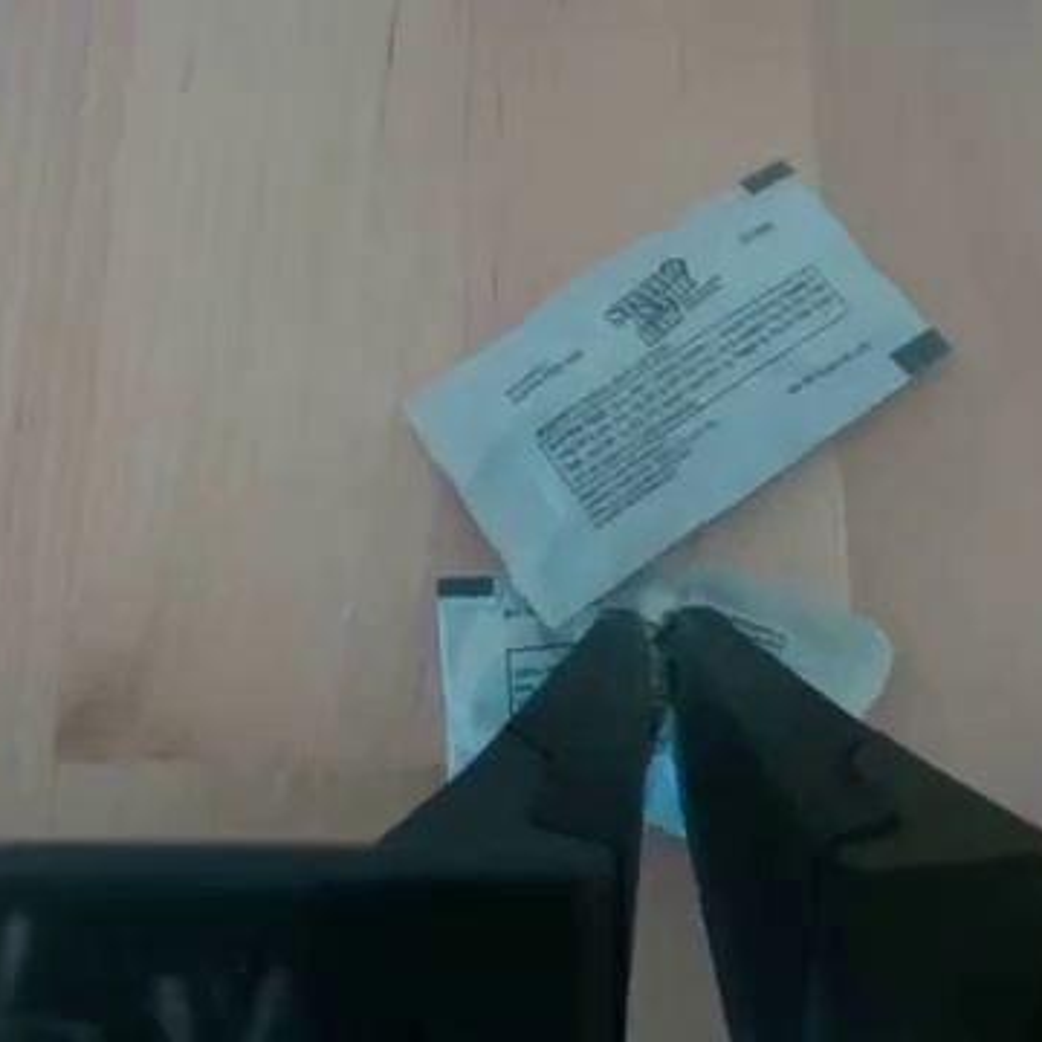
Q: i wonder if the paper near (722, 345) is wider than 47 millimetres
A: no
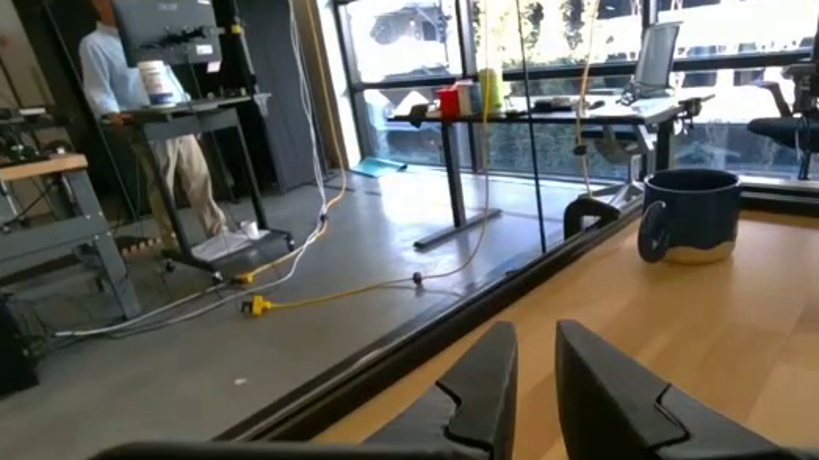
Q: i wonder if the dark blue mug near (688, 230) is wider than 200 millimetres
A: no
